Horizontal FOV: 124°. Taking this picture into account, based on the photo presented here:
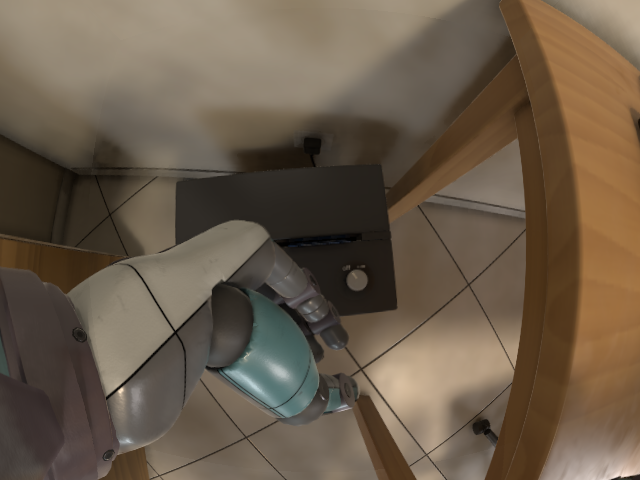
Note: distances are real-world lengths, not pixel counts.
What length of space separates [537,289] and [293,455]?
0.906m

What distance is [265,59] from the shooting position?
336 millimetres

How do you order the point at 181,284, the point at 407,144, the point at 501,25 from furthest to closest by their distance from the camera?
the point at 407,144 > the point at 501,25 > the point at 181,284

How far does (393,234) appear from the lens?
0.869 metres

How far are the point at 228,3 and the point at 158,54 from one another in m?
0.146

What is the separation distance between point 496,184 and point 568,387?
684mm

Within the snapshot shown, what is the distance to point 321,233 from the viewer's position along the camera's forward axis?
0.414 metres

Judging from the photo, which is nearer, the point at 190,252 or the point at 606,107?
the point at 190,252

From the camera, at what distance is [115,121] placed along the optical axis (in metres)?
0.492

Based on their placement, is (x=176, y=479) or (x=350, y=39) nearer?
(x=350, y=39)

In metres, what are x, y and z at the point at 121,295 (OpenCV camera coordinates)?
(-0.052, 0.014, 0.064)

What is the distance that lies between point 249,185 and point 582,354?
1.384 ft

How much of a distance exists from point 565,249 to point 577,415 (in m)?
0.102

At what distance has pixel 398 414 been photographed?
800 millimetres

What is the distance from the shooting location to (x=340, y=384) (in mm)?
153

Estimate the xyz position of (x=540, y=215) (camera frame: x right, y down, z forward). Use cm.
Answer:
(18.1, -2.0, 19.6)

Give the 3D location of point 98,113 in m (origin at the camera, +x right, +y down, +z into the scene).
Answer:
(-0.457, -0.261, 0.451)

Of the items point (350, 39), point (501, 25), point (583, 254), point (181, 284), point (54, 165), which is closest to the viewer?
point (181, 284)

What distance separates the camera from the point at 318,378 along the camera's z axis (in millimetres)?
120

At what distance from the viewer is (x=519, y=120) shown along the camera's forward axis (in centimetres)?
22.1

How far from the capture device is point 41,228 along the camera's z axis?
2.288 ft

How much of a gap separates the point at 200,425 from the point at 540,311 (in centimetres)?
97.0
